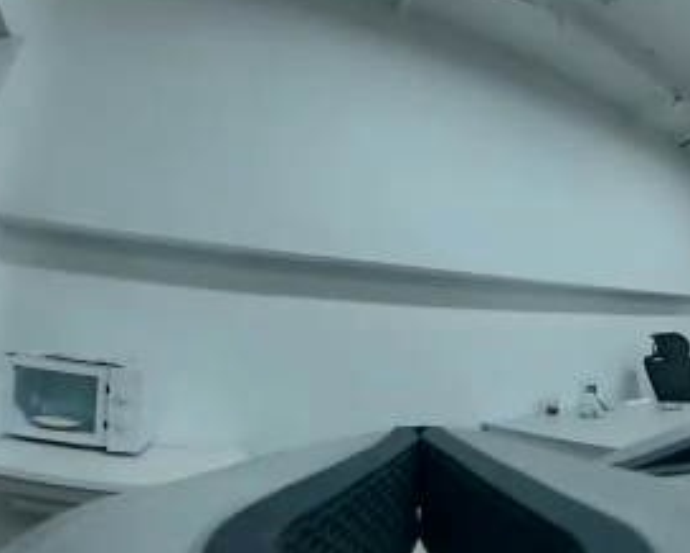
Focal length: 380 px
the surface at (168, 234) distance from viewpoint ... 1.43 m
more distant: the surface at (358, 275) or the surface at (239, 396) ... The surface at (358, 275)
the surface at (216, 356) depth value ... 1.55 m
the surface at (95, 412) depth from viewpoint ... 1.10 m
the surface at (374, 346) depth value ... 1.74 m
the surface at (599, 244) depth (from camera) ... 2.16 m
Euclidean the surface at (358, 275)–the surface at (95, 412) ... 1.16 m
